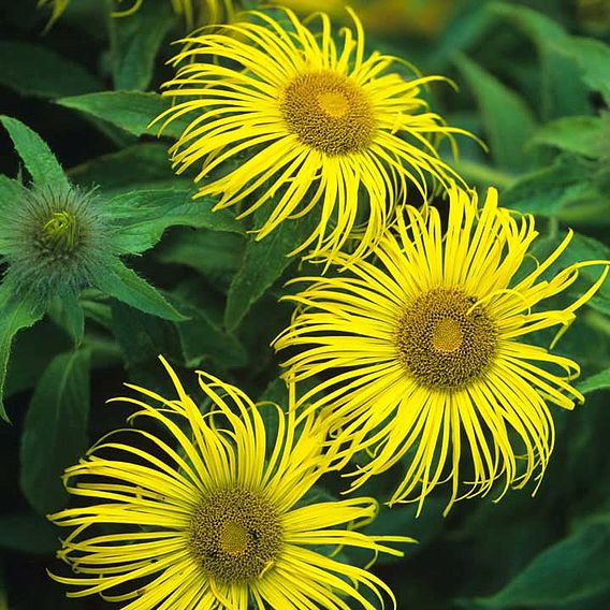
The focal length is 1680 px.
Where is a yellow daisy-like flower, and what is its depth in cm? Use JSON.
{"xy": [214, 511], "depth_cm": 38.2}
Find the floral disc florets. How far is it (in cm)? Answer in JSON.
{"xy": [446, 338], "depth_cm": 38.8}
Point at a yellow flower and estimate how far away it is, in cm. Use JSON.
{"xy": [304, 126], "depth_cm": 39.5}
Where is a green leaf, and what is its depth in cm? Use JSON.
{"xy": [56, 430], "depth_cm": 43.3}
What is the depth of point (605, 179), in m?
0.451
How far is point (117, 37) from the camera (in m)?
0.454
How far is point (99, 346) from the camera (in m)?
0.456
